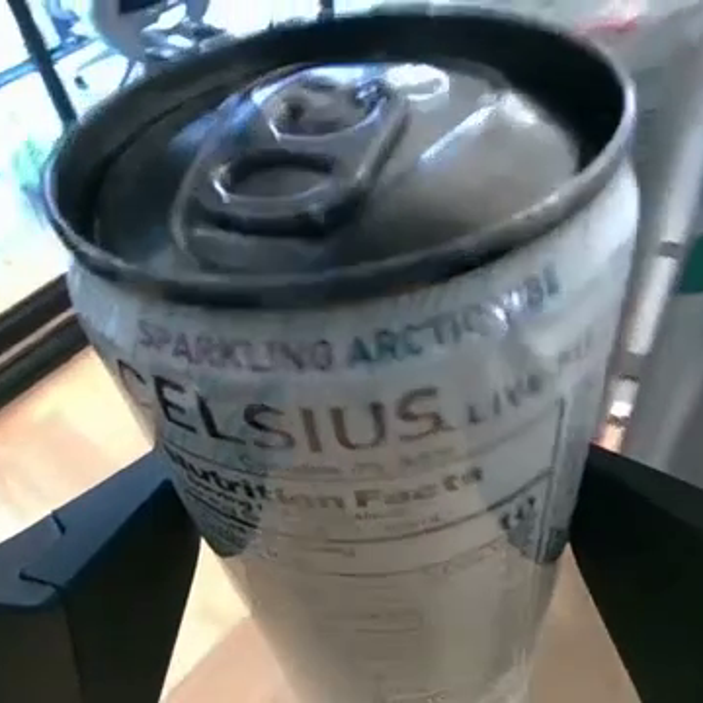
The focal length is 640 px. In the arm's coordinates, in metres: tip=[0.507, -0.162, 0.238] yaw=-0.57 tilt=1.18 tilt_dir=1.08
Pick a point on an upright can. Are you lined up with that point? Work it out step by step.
Upright can: pixel (354, 293)
Spot straight below the gripper: (397, 458)
Offset right in the image ~ 0.002 m
Offset up in the image ~ -0.029 m (measured in the arm's xy plane; from this camera angle, the point appears above the landing spot)
Image right, in the arm's axes = (cos(yaw), sin(yaw)) = (cos(-0.57), sin(-0.57)) = (0.842, -0.540)
Image up, in the arm's axes = (-sin(yaw), cos(yaw)) = (0.540, 0.842)
Move = offset right * image right + offset up * image up = 0.002 * (0.842, -0.540) + (-0.029) * (0.540, 0.842) = (-0.014, -0.025) m
Goal = tip + move = (0.507, -0.162) + (-0.014, -0.025) = (0.493, -0.187) m
Distance to move = sqrt((-0.014)**2 + (-0.025)**2) = 0.029 m
Lined up (within 0.02 m)? 0.029 >= 0.02, so no
